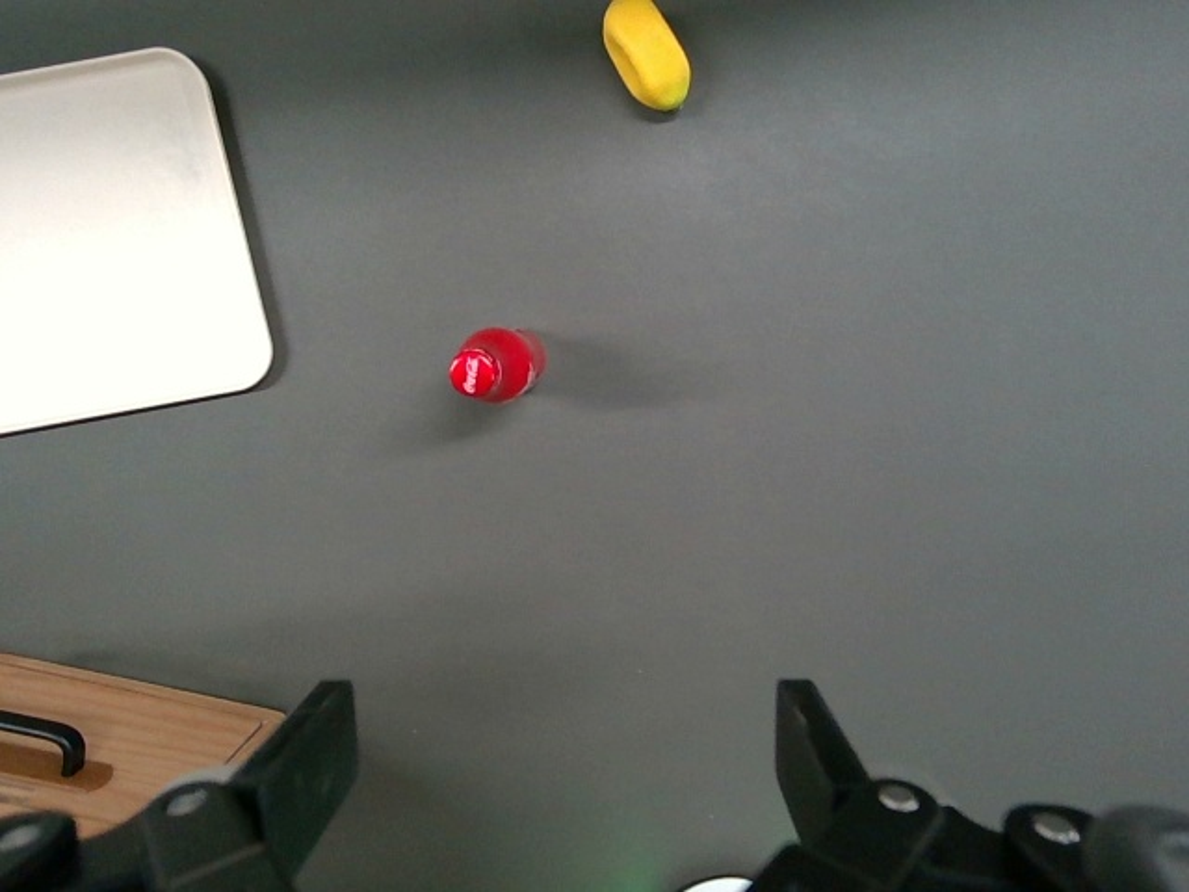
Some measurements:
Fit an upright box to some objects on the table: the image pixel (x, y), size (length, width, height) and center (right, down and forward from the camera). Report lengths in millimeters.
1. red soda bottle: [493, 365], [50, 48, 157], [-64, -61, 522] mm

